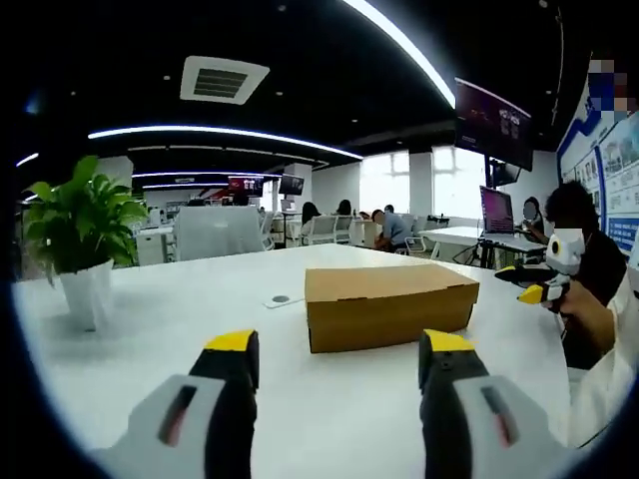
I want to know how far the brown cardboard shoe box at [390, 305] is from the camera. In cm, please. 28.3 cm
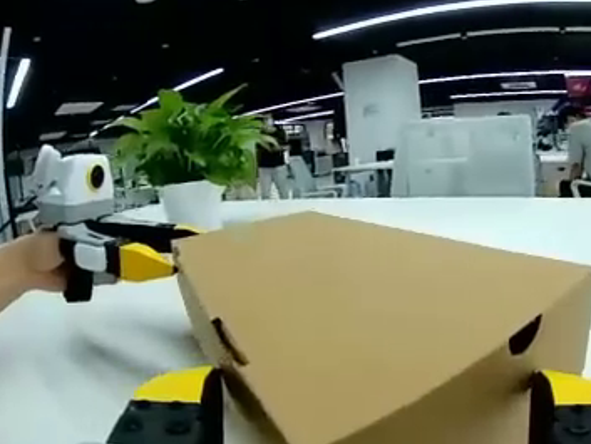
I want to know how far the potted plant at [191, 158] is from the camera. In cm, please. 68.2 cm
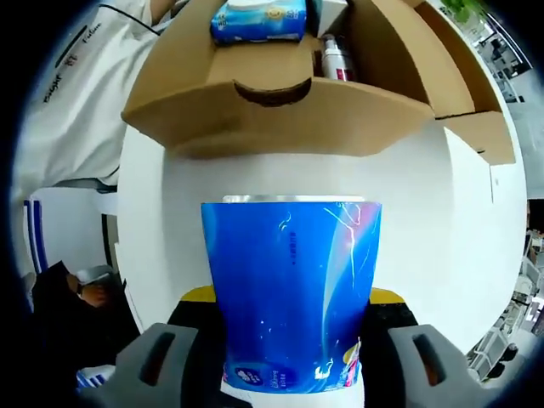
I want to know how far the table at [170, 212] is from the camera. In cm, please. 14.2 cm
